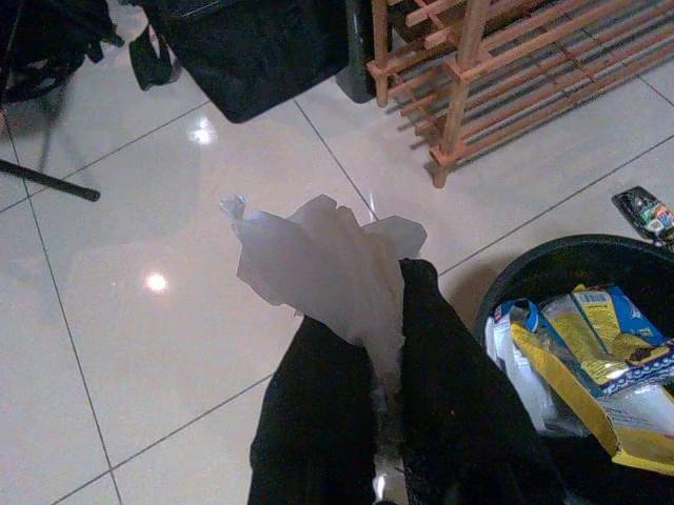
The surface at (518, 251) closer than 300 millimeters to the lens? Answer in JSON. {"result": false}
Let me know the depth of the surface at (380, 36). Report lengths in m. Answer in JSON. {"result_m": 0.688}
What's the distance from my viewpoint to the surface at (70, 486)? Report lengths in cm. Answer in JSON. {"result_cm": 66.0}
